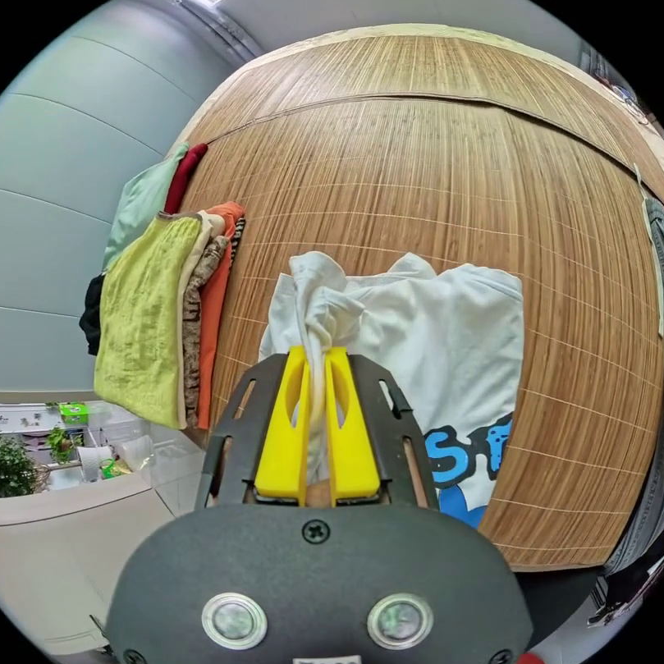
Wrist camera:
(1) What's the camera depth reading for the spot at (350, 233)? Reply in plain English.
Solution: Seen from the camera, the spot at (350, 233) lies at a depth of 29.3 centimeters.
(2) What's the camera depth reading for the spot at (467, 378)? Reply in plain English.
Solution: Seen from the camera, the spot at (467, 378) lies at a depth of 21.0 centimeters.
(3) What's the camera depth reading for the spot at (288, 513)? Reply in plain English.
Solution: Seen from the camera, the spot at (288, 513) lies at a depth of 4.3 centimeters.
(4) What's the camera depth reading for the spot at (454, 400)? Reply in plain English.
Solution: Seen from the camera, the spot at (454, 400) lies at a depth of 21.1 centimeters.
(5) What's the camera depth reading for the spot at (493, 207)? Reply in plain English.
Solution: Seen from the camera, the spot at (493, 207) lies at a depth of 23.0 centimeters.
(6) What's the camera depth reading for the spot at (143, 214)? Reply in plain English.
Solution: Seen from the camera, the spot at (143, 214) lies at a depth of 44.0 centimeters.
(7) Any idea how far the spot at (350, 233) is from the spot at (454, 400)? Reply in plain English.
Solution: The straight-line distance between the spot at (350, 233) and the spot at (454, 400) is 23.8 centimeters.
